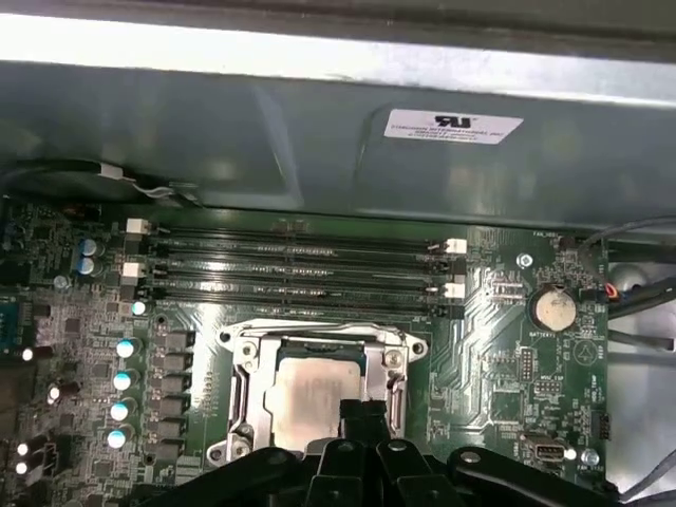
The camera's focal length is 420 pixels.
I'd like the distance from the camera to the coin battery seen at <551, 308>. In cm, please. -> It's 20.3 cm away.
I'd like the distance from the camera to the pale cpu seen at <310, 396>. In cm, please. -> It's 19.4 cm away.
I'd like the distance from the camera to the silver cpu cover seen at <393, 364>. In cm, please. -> It's 19.8 cm away.
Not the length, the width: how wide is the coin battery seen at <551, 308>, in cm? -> I'd put it at 2.4 cm.
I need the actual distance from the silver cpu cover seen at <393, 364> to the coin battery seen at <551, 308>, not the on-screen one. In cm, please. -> Roughly 8.2 cm.
